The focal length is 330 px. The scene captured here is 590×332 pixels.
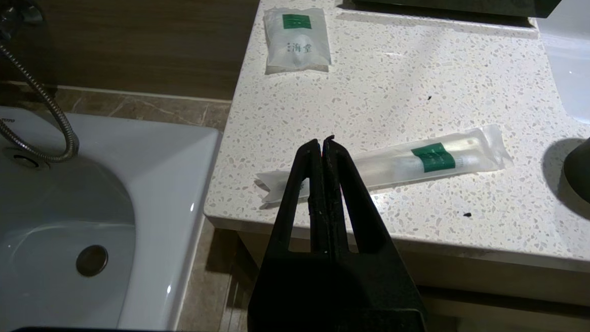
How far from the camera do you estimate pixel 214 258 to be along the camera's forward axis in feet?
1.677

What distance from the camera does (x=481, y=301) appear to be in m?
0.372

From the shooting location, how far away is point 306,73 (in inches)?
13.13

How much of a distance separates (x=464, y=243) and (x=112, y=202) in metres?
0.720

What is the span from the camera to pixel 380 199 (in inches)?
10.68

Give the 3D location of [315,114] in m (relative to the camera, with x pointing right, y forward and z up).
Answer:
(0.019, 0.312, 0.049)

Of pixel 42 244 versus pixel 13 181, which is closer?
pixel 13 181

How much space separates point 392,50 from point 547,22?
20.2cm

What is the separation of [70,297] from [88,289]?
1.80 inches

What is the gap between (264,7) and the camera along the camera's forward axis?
38.0cm

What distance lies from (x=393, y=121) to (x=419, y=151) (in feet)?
0.139

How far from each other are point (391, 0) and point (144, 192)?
45.1 centimetres

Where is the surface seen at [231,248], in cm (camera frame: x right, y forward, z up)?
(-10.0, 52.0, -12.9)

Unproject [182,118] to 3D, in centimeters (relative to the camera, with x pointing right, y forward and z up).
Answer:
(-21.5, 62.5, 9.0)

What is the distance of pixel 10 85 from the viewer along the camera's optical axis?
0.682 meters

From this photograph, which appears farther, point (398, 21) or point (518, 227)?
point (398, 21)

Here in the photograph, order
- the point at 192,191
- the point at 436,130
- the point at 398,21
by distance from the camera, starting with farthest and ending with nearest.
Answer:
the point at 192,191 → the point at 398,21 → the point at 436,130

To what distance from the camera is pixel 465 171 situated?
27.6 centimetres

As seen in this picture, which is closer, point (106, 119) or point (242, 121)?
point (242, 121)

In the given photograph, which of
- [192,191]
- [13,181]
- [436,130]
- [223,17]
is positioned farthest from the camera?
[13,181]

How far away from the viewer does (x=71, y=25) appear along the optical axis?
1.687ft

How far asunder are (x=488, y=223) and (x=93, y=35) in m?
0.607

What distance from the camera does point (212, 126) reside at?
616 millimetres
